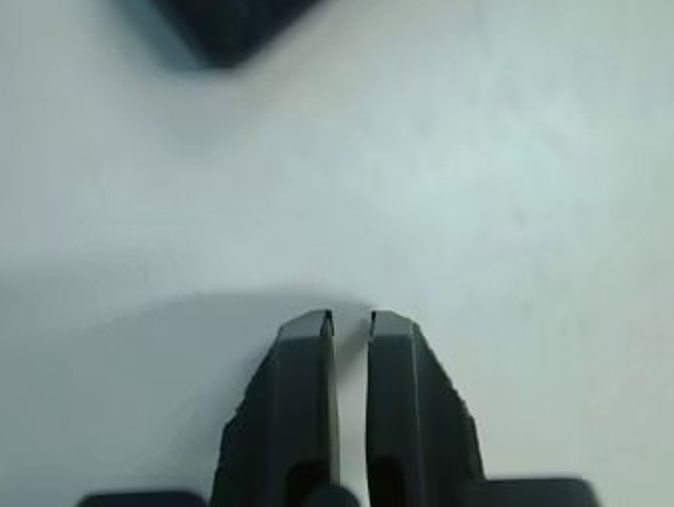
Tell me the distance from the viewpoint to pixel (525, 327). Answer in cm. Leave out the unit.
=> 12.5
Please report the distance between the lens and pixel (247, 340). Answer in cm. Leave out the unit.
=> 11.2
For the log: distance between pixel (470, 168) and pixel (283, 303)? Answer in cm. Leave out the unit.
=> 4.4
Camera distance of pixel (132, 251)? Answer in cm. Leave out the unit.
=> 10.5
